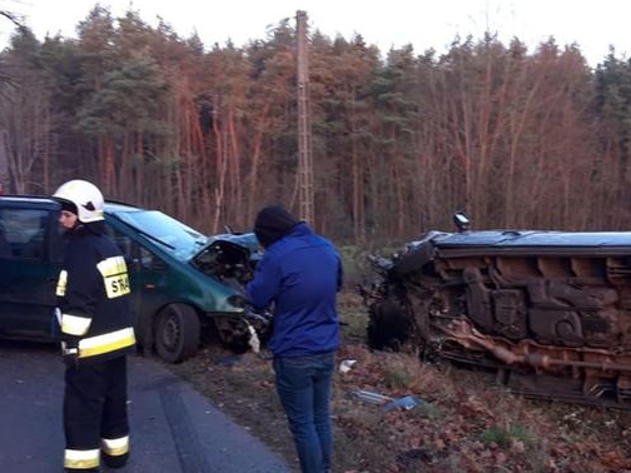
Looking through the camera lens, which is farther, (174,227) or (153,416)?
(174,227)

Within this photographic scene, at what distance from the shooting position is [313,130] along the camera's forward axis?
40.3 metres

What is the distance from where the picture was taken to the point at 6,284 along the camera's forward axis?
9.49 m

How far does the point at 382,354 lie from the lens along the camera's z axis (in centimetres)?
914

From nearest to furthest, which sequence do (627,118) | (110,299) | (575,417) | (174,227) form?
(110,299), (575,417), (174,227), (627,118)

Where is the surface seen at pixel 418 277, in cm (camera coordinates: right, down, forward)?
(107, 42, 917)

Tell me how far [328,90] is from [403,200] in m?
19.2

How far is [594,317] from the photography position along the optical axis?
309 inches

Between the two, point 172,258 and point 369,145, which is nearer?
point 172,258

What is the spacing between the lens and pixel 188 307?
9093 millimetres

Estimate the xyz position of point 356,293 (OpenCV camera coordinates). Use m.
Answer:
(0.73, 1.01, 15.89)

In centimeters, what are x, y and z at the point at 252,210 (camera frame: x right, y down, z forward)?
(-222, -90, 3172)

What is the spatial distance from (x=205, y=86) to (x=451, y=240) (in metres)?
32.4

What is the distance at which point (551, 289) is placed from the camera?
807 cm

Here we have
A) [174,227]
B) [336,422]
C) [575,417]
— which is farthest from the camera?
[174,227]

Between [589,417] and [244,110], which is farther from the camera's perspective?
[244,110]

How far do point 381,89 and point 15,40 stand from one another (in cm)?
2011

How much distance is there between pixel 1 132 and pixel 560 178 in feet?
47.6

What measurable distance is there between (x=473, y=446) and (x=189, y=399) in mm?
2651

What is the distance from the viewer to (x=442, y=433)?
641 centimetres

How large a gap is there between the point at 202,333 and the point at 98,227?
4211 millimetres

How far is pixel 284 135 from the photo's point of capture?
4011cm

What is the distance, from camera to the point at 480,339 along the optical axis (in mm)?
8526
